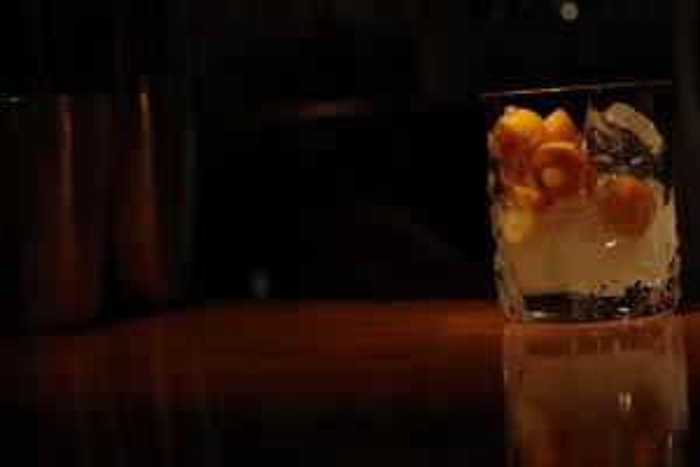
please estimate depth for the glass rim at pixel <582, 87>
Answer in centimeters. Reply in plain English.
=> From where the picture was taken, the glass rim at pixel <582, 87> is about 107.9 centimeters away.
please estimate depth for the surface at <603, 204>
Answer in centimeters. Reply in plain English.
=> From where the picture was taken, the surface at <603, 204> is about 107.9 centimeters away.
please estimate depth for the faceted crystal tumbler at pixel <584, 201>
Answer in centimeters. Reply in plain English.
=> From where the picture was taken, the faceted crystal tumbler at pixel <584, 201> is about 107.7 centimeters away.
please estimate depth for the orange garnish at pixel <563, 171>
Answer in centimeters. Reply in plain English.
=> From where the picture was taken, the orange garnish at pixel <563, 171> is about 106.5 centimeters away.
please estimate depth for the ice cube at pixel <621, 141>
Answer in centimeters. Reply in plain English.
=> From where the picture was taken, the ice cube at pixel <621, 141> is about 108.2 centimeters away.
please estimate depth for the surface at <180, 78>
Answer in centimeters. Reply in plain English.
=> From where the picture was taken, the surface at <180, 78> is about 127.9 centimeters away.
